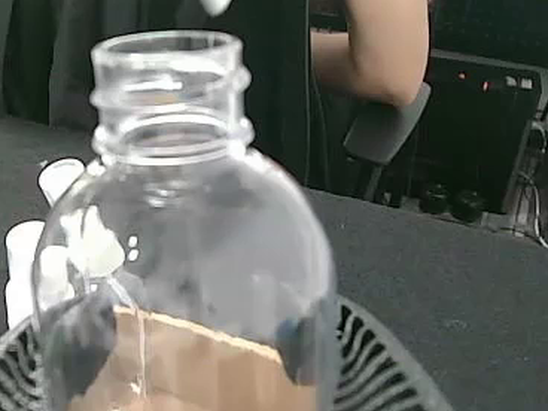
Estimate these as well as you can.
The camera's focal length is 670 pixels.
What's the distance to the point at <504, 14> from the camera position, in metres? 1.5
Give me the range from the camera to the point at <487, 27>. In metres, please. 1.6
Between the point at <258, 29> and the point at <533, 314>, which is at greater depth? point at <258, 29>
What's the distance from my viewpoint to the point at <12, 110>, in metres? 0.6
